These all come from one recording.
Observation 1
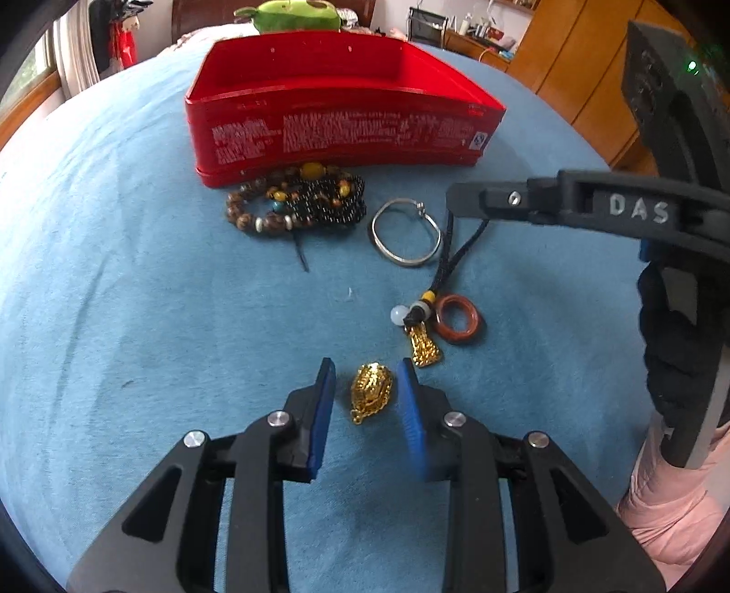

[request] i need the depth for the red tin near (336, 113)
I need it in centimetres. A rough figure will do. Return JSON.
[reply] {"value_cm": 15}
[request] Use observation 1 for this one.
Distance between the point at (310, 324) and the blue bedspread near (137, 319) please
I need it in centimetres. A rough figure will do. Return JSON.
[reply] {"value_cm": 10}
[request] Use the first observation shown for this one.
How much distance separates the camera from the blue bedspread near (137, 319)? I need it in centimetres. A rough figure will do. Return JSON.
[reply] {"value_cm": 12}
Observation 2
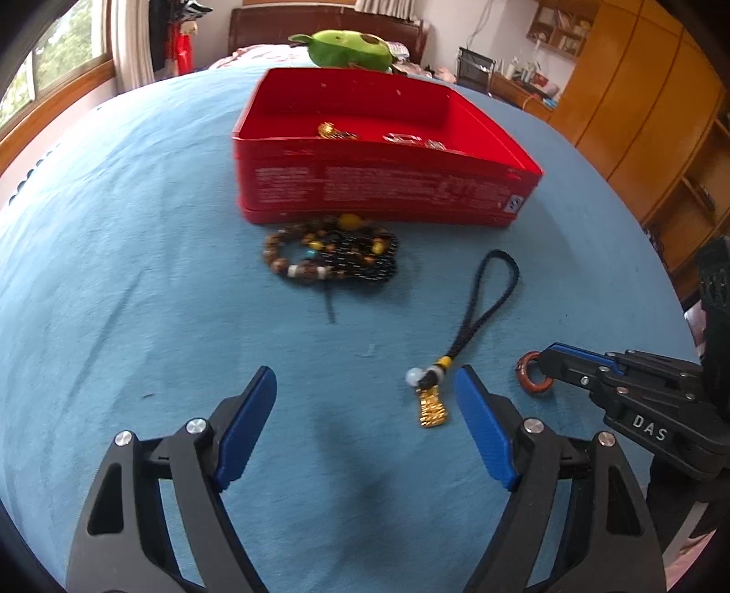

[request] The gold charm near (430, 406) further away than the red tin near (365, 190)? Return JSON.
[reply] {"value": false}
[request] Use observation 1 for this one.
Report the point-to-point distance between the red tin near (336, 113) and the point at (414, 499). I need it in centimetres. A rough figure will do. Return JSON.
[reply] {"value_cm": 22}
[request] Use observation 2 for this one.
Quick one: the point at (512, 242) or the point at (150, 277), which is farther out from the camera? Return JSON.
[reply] {"value": "point at (512, 242)"}
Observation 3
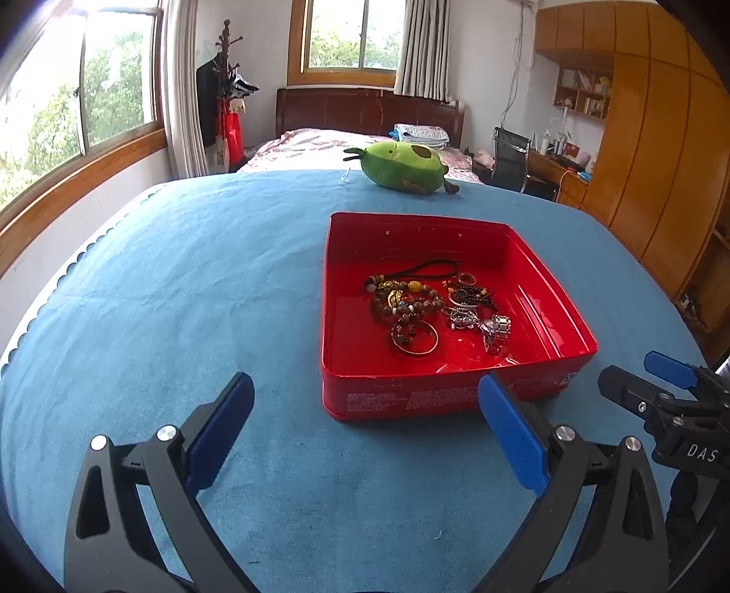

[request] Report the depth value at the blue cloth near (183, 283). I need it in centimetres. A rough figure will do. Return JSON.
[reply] {"value_cm": 31}
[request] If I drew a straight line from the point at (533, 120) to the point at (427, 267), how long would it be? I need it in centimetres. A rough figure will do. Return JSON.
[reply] {"value_cm": 314}
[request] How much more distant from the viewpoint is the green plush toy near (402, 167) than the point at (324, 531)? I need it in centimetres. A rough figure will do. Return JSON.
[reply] {"value_cm": 38}
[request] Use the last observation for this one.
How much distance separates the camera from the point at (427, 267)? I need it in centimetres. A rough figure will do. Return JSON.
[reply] {"value_cm": 37}
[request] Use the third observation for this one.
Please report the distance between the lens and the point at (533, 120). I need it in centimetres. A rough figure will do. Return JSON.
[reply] {"value_cm": 217}
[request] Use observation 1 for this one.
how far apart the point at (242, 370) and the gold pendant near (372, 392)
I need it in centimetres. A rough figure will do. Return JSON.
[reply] {"value_cm": 6}
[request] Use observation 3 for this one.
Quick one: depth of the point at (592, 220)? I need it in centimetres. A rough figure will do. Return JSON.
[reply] {"value_cm": 66}
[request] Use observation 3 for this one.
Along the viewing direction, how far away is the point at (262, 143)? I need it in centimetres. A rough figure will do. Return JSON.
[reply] {"value_cm": 229}
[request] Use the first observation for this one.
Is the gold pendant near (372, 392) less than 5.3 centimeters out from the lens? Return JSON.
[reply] {"value": false}
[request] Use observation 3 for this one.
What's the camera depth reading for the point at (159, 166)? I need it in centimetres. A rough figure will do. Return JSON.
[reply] {"value_cm": 130}
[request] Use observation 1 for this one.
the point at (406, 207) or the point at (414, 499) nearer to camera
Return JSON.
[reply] {"value": "point at (414, 499)"}
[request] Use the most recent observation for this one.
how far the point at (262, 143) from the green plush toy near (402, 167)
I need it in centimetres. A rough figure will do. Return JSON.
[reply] {"value_cm": 241}
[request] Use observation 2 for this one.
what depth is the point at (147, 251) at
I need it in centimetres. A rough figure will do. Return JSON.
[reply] {"value_cm": 16}
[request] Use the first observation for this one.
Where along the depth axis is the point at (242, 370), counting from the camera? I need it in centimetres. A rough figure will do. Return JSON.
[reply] {"value_cm": 12}
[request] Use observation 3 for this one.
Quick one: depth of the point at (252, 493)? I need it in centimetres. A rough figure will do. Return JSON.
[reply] {"value_cm": 16}
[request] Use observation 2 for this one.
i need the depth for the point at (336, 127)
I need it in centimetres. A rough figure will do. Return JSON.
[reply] {"value_cm": 29}
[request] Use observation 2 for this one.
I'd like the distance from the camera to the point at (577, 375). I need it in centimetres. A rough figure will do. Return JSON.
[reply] {"value_cm": 12}
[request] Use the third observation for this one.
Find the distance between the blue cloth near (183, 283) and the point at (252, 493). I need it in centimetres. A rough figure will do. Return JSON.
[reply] {"value_cm": 27}
